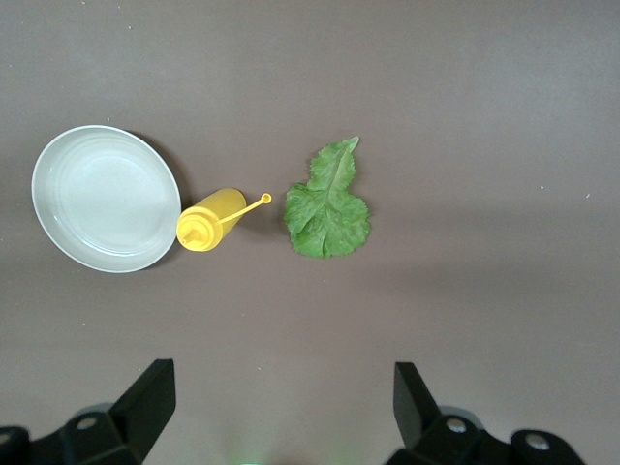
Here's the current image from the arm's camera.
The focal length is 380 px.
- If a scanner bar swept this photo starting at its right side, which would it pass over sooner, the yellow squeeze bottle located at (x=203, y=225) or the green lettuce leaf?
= the green lettuce leaf
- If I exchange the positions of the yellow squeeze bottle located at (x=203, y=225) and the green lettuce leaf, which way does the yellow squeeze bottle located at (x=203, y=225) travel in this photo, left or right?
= right
